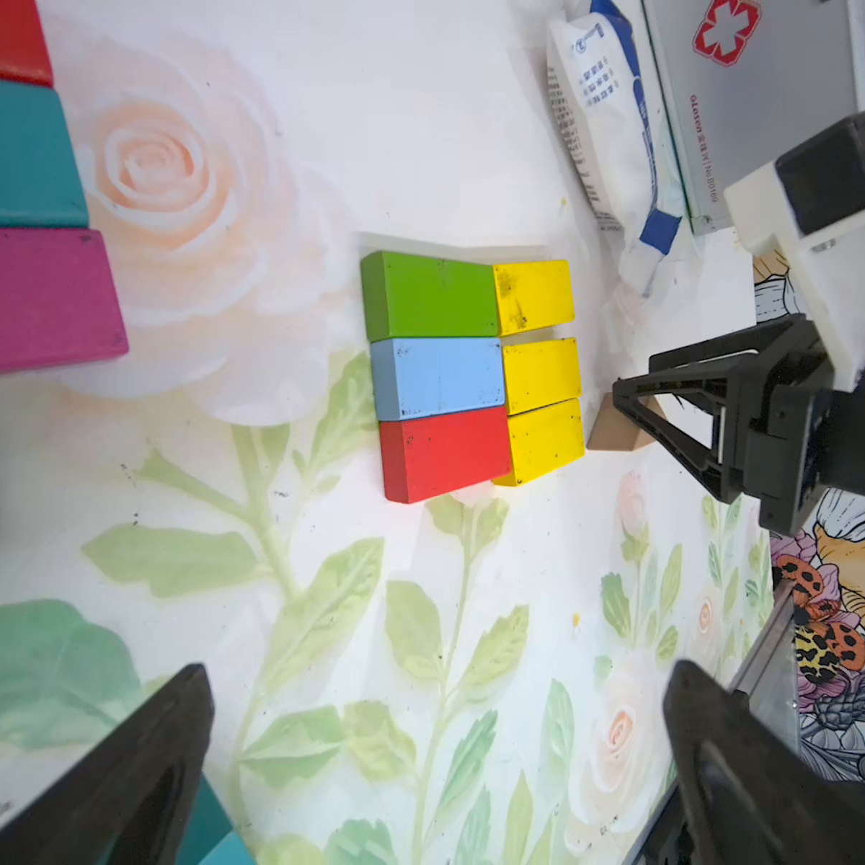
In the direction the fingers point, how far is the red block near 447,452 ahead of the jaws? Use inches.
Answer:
Approx. 4.2 inches.
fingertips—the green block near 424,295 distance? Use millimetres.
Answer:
It measures 134 millimetres.
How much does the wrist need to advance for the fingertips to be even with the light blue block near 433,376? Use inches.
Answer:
Still 4.6 inches.
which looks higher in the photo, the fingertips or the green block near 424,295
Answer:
The green block near 424,295 is higher in the photo.
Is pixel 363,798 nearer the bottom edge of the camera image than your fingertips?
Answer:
Yes.
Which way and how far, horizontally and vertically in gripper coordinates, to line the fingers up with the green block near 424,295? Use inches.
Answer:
It's 0.3 inches to the left and 1.7 inches up in the gripper's frame.
